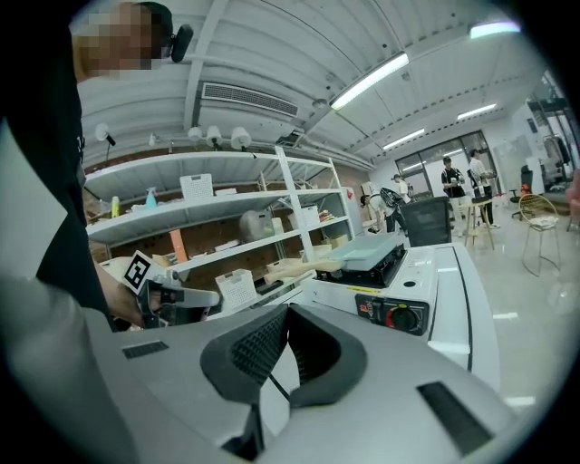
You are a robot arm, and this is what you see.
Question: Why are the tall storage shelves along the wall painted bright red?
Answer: The shelves along the wall are actually white, not red.

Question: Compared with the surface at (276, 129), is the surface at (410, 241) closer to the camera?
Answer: yes

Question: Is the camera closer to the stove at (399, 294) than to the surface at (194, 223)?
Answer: yes

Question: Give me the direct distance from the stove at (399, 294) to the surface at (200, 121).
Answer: about 209.7 centimetres

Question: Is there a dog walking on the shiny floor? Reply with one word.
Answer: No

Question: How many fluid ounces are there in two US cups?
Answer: Two US cups hold 16 US fluid ounces.

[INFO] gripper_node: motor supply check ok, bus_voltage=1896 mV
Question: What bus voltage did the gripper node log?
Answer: 1896 mV

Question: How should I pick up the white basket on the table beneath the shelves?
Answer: Grip it by its rim and lift gently.

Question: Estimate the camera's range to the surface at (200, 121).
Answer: about 114.2 centimetres

